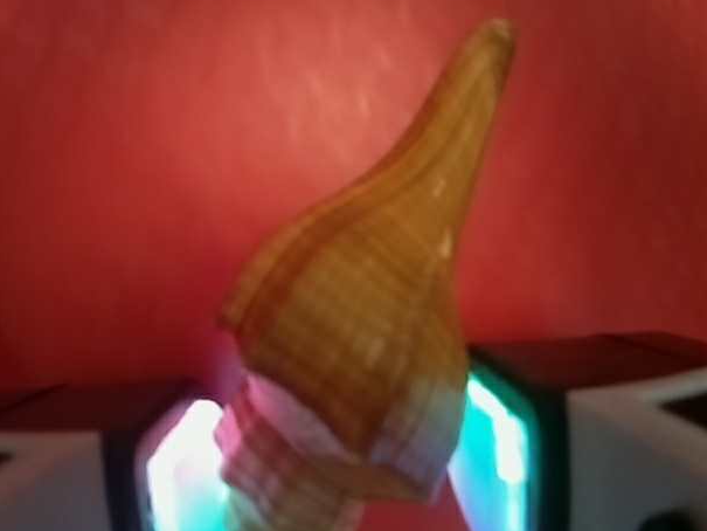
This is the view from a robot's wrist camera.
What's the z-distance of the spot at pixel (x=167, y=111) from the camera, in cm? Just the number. 6.6
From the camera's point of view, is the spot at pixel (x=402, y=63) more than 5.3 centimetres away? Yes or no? yes
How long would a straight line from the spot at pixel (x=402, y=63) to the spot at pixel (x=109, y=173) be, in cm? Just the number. 5.7
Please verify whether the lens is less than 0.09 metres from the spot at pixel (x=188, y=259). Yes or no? yes
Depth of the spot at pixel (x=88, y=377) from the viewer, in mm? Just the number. 69
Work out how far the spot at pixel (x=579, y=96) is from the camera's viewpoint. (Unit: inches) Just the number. 3.0
